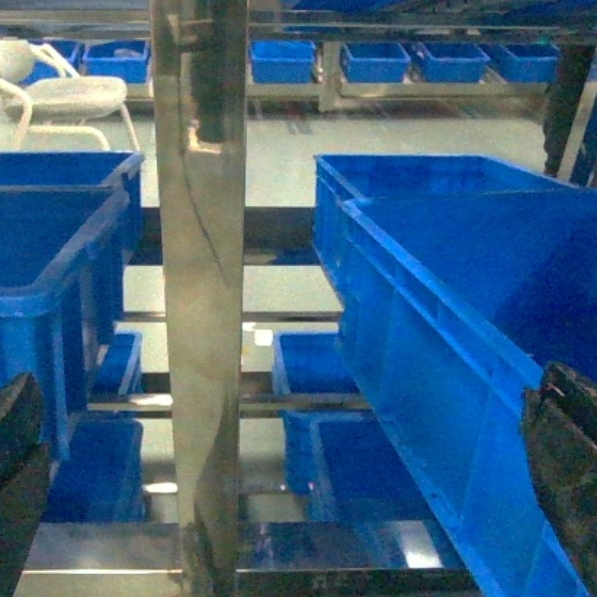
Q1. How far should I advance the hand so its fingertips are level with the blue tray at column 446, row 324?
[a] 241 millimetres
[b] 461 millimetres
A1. a

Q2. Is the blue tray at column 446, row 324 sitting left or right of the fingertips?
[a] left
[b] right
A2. b

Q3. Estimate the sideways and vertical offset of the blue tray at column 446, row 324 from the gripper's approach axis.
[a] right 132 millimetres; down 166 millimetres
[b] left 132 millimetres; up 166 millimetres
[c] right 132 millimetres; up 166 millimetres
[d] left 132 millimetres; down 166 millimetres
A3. a

